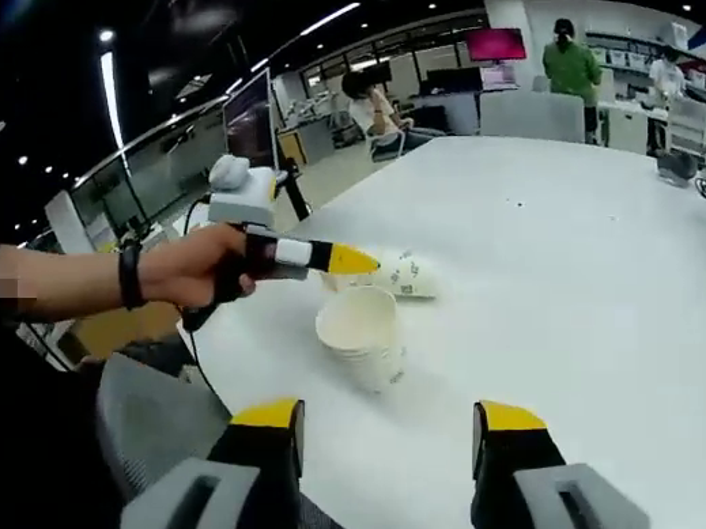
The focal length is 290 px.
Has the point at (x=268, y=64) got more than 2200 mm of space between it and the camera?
yes
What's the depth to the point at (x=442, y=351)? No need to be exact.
308 mm
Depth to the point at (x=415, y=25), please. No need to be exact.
3490 mm
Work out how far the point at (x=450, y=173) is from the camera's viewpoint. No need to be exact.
746 mm
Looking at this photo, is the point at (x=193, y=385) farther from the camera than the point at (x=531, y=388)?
yes
